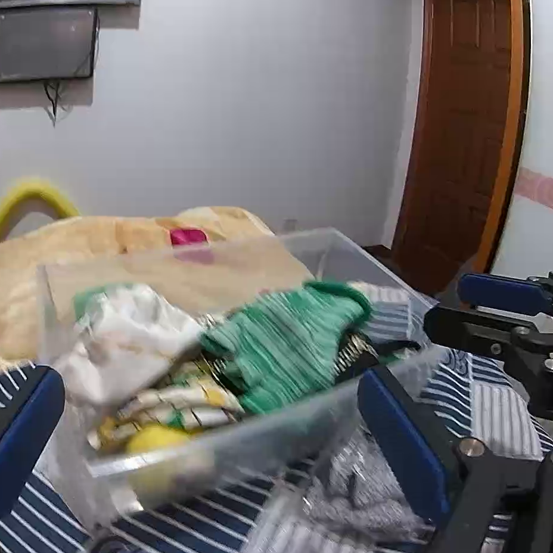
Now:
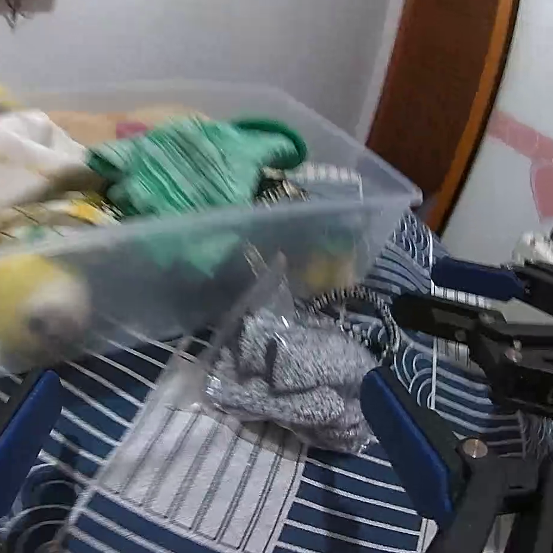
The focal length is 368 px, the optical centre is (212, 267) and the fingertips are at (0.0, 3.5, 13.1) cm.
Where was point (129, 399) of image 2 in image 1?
[244, 520]
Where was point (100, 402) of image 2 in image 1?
[222, 524]
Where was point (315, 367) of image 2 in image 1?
[383, 488]
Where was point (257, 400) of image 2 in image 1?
[340, 513]
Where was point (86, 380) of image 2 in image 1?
[211, 510]
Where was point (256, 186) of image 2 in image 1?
[335, 352]
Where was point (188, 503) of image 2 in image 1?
out of view
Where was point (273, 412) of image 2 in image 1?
[353, 521]
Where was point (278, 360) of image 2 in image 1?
[357, 486]
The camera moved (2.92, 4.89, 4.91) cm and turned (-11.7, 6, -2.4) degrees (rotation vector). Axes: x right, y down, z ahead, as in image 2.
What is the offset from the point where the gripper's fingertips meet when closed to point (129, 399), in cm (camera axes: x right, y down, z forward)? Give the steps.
Match in image 1: (244, 520)
Lens distortion: too large to triangulate
Estimated depth ≈ 14.7 cm
Right of the camera ≈ -3.5 cm
Down from the camera ≈ 5.6 cm
From the fingertips = (right, down, depth) - fingertips = (-3.5, 5.6, 14.7) - (0.0, 3.5, 13.1) = (-3.5, 2.1, 1.6) cm
If I closed now, would that point be between the fingertips? no
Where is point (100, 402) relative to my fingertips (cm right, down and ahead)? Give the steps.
Match in image 1: (222, 524)
Lens distortion: too large to triangulate
Estimated depth ≈ 14.3 cm
Right of the camera ≈ -4.7 cm
Down from the camera ≈ 5.7 cm
From the fingertips = (right, down, depth) - fingertips = (-4.7, 5.7, 14.3) - (0.0, 3.5, 13.1) = (-4.7, 2.2, 1.2) cm
If I closed now, would that point be between the fingertips? no
